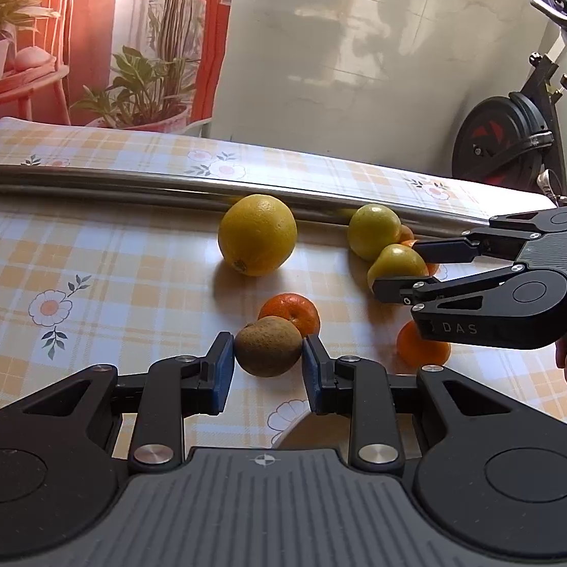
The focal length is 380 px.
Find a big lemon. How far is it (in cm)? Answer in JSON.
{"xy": [257, 232], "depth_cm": 25.6}
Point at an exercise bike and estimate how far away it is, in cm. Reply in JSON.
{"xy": [509, 142], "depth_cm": 107.2}
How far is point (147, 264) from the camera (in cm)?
27.3
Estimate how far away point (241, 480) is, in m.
0.05
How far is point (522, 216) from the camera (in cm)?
22.9
